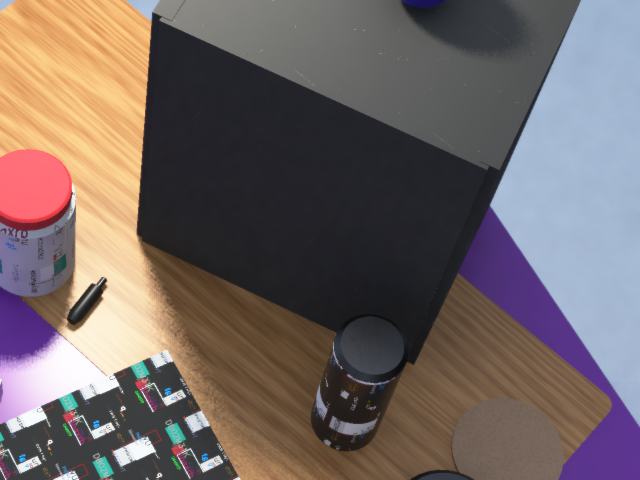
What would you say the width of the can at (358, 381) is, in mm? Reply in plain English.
Close to 51 mm.

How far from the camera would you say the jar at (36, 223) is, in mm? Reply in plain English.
It's roughly 1138 mm from the lens.

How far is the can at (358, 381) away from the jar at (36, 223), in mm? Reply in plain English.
About 259 mm.

